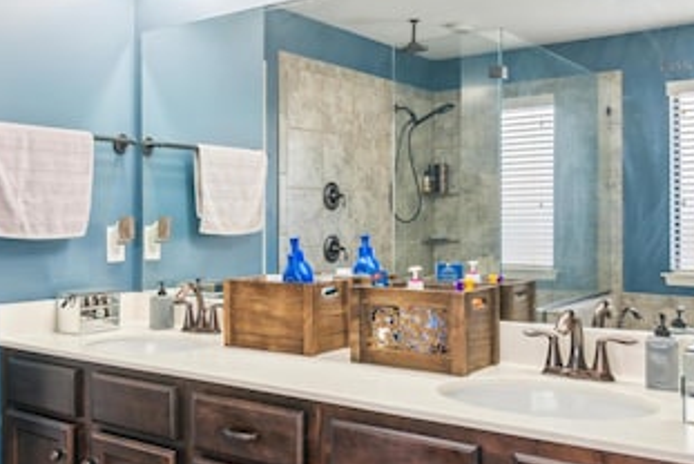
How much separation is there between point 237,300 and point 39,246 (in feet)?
2.33

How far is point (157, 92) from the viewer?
2722 millimetres

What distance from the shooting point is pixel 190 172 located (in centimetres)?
263

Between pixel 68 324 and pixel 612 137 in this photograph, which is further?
pixel 68 324

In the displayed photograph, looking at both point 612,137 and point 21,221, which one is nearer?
point 612,137

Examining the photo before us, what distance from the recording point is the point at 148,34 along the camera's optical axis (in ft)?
8.95

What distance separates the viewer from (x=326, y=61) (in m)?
2.33

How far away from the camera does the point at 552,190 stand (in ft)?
6.59

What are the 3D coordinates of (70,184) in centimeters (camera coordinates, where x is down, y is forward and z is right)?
(-15, 239, -88)

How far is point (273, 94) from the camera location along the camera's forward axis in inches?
95.6

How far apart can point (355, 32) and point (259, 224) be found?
66 centimetres

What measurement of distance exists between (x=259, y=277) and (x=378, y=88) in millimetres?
677

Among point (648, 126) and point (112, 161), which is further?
point (112, 161)

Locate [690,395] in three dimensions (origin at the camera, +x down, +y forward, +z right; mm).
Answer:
(294, 1461, 609)

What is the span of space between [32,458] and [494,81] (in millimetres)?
1700

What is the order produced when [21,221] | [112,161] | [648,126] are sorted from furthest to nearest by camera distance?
[112,161] → [21,221] → [648,126]

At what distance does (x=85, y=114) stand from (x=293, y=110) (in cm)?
75

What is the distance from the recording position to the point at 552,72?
6.54 feet

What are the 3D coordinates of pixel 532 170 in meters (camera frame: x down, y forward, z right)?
(-0.16, 2.03, 0.46)

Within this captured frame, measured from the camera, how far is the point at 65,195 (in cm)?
238

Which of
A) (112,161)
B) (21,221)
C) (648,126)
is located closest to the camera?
(648,126)

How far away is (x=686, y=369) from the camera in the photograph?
1.47 meters

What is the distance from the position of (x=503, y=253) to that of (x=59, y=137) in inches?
54.5
